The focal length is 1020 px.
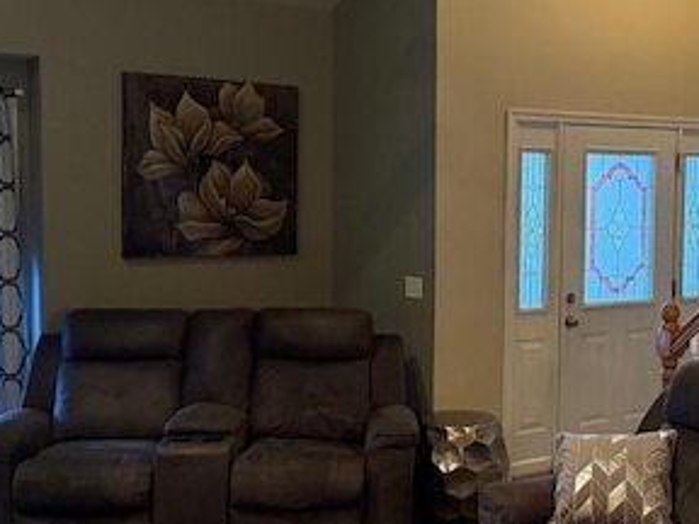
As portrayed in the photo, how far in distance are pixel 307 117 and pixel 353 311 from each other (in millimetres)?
1305

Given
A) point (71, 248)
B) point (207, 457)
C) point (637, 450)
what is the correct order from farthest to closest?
point (71, 248), point (207, 457), point (637, 450)

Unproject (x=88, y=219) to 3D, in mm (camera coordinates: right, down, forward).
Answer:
(-1331, -225, 5519)

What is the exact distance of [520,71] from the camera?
5.18m

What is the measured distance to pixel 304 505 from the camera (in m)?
4.55

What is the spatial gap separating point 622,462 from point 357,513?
1.46 metres

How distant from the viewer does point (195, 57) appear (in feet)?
18.5

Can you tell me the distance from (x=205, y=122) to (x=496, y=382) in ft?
6.89

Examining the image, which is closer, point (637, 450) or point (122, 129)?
point (637, 450)

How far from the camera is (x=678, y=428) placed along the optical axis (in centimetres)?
368

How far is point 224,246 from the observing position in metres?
5.75

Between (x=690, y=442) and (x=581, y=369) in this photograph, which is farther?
(x=581, y=369)

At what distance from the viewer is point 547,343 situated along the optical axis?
18.0 feet

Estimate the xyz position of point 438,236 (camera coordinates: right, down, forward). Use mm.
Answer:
(442, -127, 5025)

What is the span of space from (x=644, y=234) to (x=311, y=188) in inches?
76.6

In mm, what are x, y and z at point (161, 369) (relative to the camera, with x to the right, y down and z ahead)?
(-916, 533, 5263)

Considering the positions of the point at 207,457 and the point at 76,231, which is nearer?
the point at 207,457

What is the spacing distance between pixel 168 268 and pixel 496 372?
73.0 inches

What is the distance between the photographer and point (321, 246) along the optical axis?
6.01 meters

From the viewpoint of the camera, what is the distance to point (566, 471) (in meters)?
3.57

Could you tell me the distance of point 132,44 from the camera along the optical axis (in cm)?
553

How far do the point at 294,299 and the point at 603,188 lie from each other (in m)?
1.88

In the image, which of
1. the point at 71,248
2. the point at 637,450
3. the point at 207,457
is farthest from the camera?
the point at 71,248
